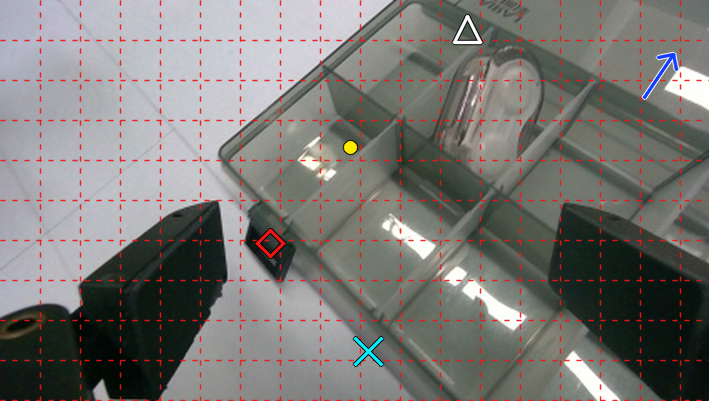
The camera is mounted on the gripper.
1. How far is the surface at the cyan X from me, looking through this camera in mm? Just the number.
156
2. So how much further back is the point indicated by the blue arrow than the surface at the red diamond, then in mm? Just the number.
31
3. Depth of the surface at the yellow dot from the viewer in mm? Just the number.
197
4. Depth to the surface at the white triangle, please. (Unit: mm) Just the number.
183
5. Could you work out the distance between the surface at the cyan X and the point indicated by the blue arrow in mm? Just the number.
217
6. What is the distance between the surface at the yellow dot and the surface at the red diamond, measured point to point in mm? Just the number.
70
